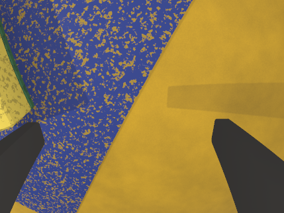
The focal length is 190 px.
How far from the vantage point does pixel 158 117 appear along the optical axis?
16.4cm

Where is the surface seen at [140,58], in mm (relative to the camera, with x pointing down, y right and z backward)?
(-37, -2, -143)

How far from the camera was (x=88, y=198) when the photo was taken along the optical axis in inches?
8.17

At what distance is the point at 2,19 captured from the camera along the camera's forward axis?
0.12 m

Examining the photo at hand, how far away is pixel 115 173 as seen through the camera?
190 millimetres

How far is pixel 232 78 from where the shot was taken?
0.15 metres

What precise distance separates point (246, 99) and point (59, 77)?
0.544ft

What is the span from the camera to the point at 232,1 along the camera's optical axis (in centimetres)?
12.4

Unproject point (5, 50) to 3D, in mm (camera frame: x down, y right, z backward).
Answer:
(-50, -114, -128)

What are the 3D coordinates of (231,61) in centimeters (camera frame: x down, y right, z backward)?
(-3.8, 7.4, -14.4)

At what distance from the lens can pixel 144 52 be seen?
0.14 metres

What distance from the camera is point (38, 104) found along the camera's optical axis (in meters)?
0.16

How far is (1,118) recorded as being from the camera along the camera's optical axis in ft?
0.39
